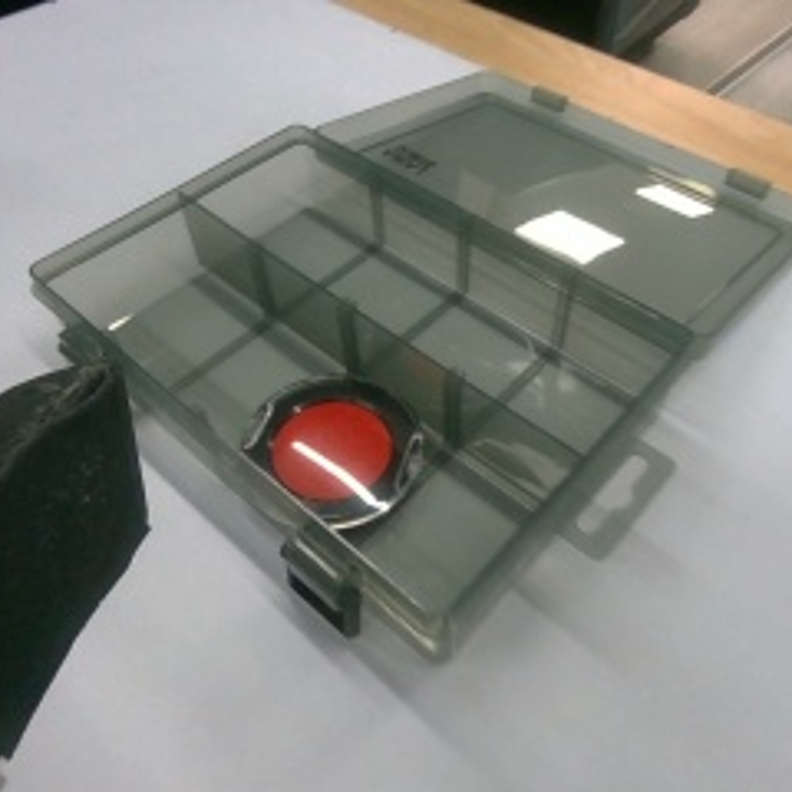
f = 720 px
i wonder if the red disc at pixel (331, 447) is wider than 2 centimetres Yep.
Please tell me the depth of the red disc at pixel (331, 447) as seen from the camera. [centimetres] 24.6
